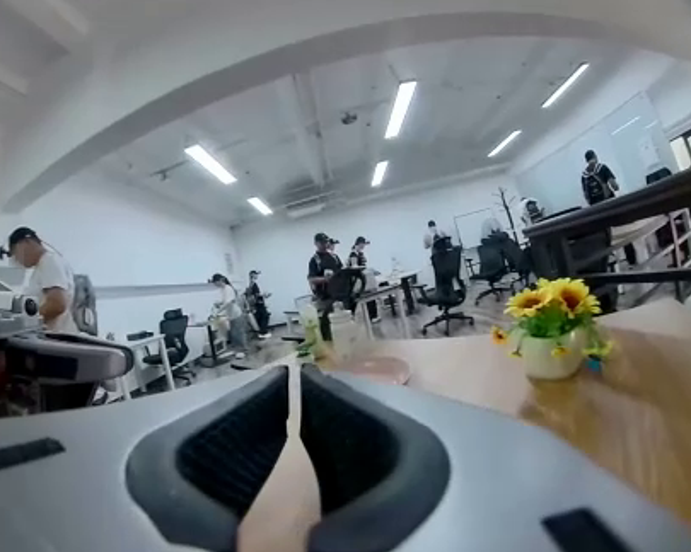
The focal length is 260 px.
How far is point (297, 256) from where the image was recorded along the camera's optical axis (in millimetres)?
6206

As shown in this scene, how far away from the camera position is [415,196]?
6.20m

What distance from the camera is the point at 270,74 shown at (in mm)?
1100

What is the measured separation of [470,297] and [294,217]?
14.078 ft

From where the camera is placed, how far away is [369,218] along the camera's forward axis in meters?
6.20

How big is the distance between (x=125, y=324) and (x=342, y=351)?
3.53 meters

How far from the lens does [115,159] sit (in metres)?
2.41

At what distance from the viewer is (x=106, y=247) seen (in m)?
2.51

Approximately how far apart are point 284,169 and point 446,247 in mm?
3552

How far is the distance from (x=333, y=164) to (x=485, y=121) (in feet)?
12.35

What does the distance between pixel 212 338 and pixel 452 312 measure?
4015 millimetres

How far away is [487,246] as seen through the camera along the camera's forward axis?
4.41 metres

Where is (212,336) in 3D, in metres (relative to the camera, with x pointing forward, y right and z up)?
(4.129, -2.296, -1.128)

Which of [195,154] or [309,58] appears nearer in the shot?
[309,58]

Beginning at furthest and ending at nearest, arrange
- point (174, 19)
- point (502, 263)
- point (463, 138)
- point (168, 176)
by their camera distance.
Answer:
point (463, 138) > point (502, 263) > point (168, 176) > point (174, 19)

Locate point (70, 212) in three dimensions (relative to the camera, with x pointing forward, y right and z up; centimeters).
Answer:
(194.7, -324.9, 66.8)

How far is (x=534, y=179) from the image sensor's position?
533.2 centimetres

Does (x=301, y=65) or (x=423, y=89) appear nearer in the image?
(x=301, y=65)

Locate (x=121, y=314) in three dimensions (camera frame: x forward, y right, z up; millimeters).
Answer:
(2675, -2944, -620)

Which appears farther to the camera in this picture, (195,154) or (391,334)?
(391,334)

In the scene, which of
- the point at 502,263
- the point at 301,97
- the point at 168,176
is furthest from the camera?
the point at 502,263

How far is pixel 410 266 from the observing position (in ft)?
20.42

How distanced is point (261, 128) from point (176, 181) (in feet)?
6.21
